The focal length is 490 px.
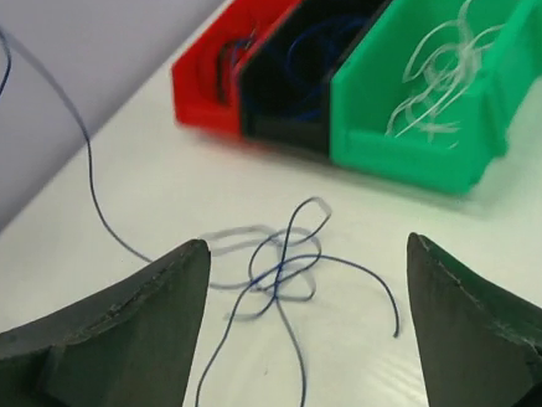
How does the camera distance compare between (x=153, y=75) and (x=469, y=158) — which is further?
(x=153, y=75)

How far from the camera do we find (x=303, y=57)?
1.617 ft

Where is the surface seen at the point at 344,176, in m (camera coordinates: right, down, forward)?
(0.064, -0.023, 0.426)

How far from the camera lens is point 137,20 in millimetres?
750

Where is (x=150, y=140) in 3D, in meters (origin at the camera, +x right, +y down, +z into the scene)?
(-0.158, -0.084, 0.669)

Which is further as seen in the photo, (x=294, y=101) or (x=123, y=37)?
(x=123, y=37)

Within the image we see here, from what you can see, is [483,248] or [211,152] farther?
[211,152]

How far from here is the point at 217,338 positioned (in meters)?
0.39

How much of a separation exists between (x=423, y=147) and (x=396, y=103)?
0.317 ft

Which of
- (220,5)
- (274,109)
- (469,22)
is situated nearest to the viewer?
(469,22)

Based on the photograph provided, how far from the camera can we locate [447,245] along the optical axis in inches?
12.93

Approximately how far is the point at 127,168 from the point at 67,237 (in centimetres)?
11.1

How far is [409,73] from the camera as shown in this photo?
41.7 centimetres

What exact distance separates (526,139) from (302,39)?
0.24 metres

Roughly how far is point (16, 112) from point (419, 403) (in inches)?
25.04

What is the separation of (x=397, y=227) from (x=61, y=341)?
1.019 feet

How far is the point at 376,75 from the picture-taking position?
1.285ft

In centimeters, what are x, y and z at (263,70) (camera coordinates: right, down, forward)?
(-0.7, -12.8, 47.0)

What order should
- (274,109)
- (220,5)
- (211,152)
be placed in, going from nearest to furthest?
(274,109) → (211,152) → (220,5)

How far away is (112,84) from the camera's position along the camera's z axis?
0.75 m

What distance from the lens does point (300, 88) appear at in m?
0.50

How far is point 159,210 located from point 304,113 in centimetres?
18.9

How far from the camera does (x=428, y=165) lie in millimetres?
333
